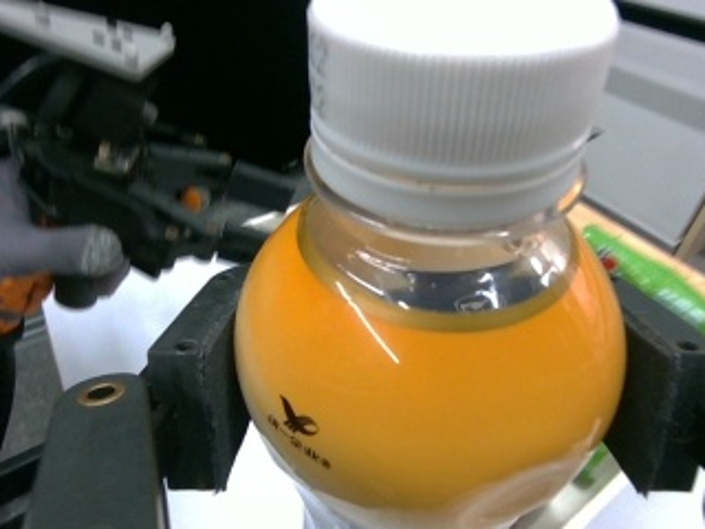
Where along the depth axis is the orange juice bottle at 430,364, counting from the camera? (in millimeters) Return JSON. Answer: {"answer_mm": 60}
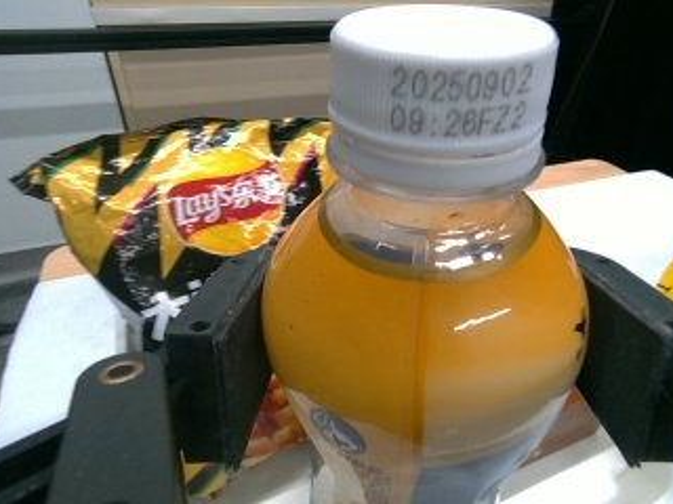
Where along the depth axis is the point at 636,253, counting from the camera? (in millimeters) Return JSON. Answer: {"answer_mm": 472}
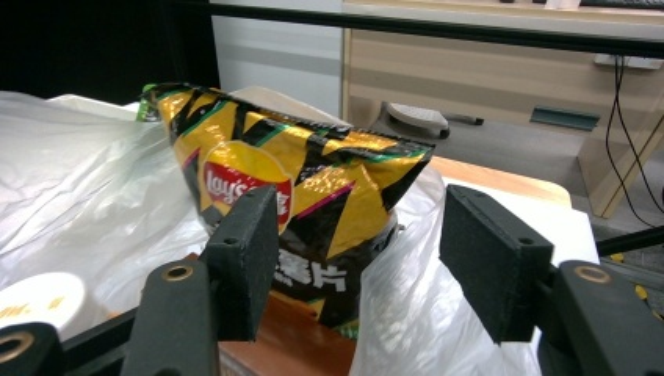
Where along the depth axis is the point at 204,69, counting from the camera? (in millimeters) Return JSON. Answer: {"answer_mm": 1553}
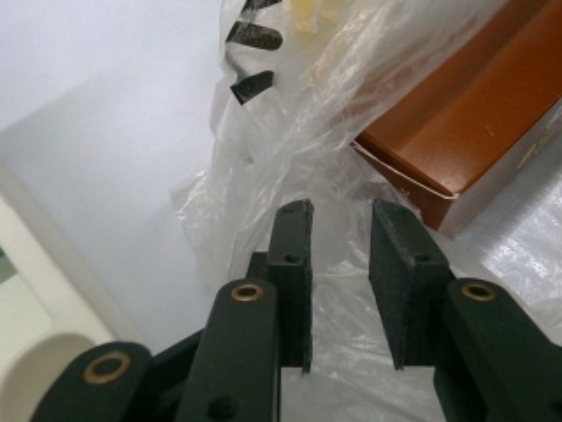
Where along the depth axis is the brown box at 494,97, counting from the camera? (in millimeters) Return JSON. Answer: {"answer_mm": 116}
